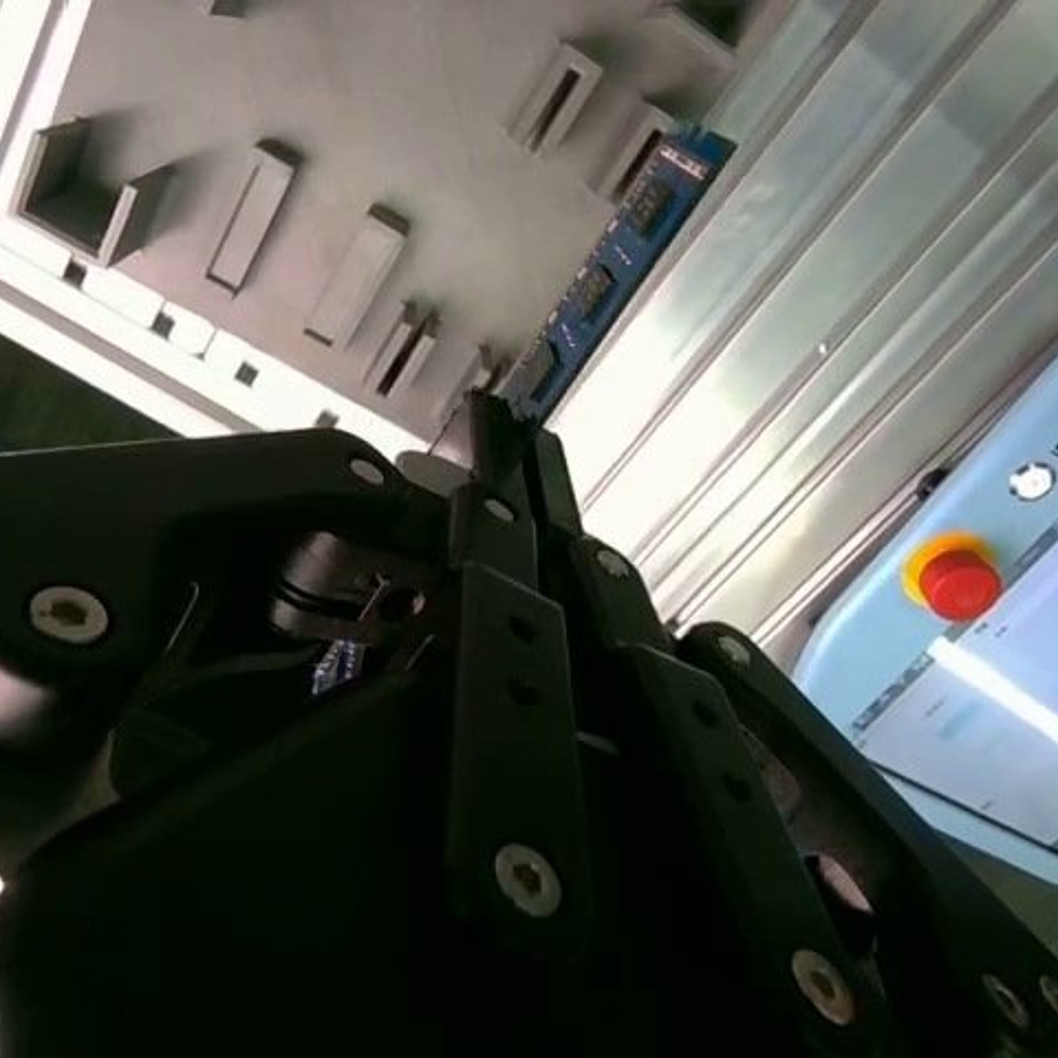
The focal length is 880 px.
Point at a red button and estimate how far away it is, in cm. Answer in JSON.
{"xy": [959, 583], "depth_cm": 35.8}
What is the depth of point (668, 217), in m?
0.150
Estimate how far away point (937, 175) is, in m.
0.329
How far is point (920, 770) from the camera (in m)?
0.436
